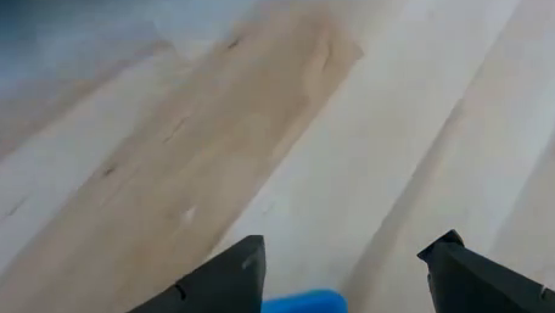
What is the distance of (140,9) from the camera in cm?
14.9

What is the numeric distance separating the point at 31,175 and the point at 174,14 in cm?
7.4

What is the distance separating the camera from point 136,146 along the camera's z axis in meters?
0.139

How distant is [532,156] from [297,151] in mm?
127

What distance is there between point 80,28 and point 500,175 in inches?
7.34

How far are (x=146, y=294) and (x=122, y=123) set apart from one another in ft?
0.189

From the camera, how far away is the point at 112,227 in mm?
132

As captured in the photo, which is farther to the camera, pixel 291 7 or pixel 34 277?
pixel 291 7

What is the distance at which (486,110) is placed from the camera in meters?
0.187

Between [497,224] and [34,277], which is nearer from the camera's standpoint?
[34,277]

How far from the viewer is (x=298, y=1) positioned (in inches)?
6.60

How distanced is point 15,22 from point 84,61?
2.2cm

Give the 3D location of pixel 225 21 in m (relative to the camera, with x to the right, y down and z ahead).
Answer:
(-0.019, -0.051, 0.157)

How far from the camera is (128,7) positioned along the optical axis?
0.147m

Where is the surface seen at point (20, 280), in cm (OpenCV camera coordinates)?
(-7.7, 3.8, 12.2)

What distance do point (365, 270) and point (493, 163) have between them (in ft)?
0.283

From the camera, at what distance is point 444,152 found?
0.175 metres

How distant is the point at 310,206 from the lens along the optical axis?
15.2cm

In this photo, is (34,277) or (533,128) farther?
(533,128)

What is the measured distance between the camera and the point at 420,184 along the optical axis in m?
0.168

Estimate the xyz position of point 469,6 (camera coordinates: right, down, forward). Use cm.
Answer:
(9.7, -7.5, 19.5)
